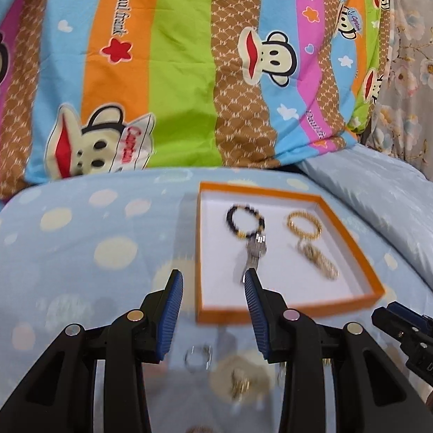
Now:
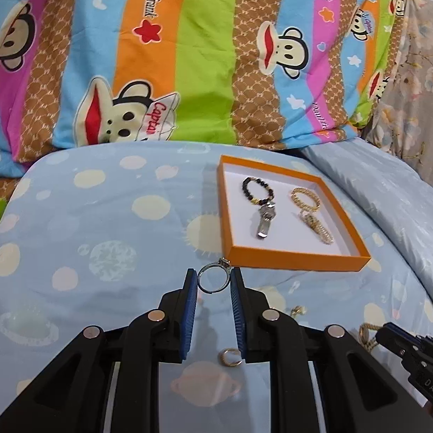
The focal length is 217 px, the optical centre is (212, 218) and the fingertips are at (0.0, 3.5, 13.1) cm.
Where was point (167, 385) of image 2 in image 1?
out of view
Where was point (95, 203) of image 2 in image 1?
[56, 250]
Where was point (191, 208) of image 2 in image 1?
[161, 252]
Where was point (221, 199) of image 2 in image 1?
[197, 238]
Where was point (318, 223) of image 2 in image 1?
[320, 255]
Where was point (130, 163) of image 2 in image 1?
[100, 199]
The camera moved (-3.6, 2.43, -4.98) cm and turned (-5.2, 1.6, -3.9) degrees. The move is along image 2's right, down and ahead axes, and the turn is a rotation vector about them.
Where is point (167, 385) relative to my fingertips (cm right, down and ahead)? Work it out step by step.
In image 1: out of view, so can't triangulate
Estimated depth ~ 12.5 cm
Right of the camera ~ -3.4 cm
Down from the camera ~ 12.7 cm
Offset = (right, down, depth) - fingertips = (-3.4, 12.7, 12.5) - (0.0, 3.5, 13.1) = (-3.4, 9.2, -0.6) cm
Between the fingers? no
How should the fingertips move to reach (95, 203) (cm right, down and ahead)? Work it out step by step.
In image 1: (56, 250)
Lens distortion: too large to triangulate
Estimated depth ~ 24.9 cm
Right of the camera ~ -15.0 cm
Down from the camera ~ -1.9 cm
Offset = (right, down, depth) - fingertips = (-15.0, -1.9, 24.9) - (0.0, 3.5, 13.1) = (-15.0, -5.4, 11.8) cm
Between the fingers? no
